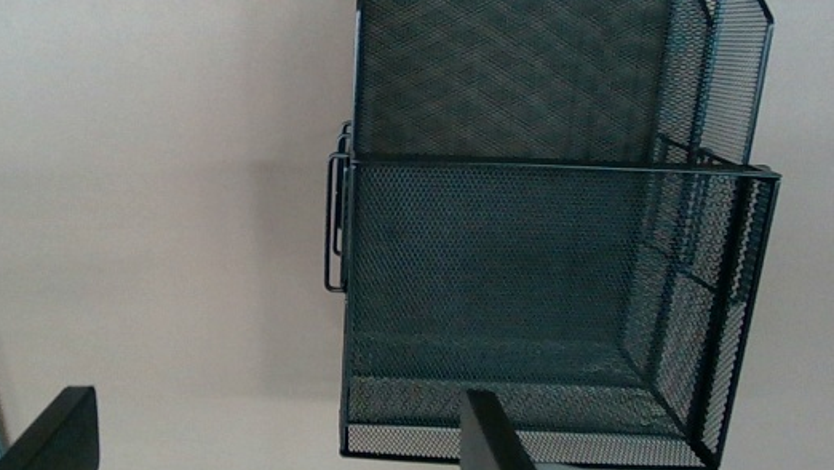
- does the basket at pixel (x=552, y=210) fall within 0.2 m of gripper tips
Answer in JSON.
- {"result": false}
